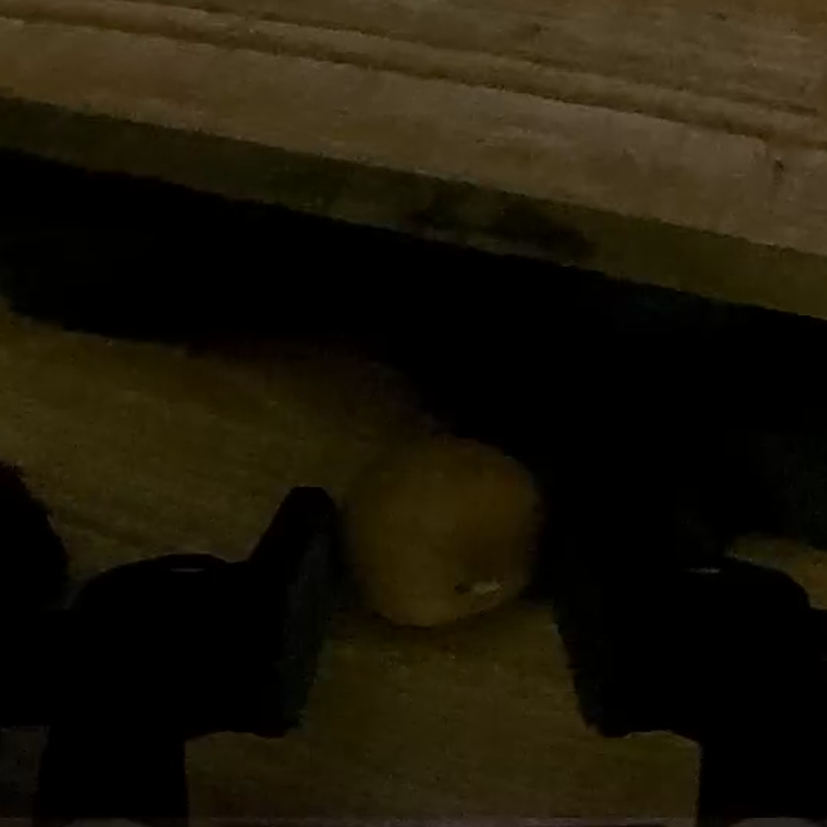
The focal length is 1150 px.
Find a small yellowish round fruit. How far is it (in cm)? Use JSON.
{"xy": [451, 533], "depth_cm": 14.7}
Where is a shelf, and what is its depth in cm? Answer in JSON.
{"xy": [431, 45], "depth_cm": 14.8}
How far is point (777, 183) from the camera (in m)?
0.13
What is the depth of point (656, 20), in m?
0.15
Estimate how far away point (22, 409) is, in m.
0.19
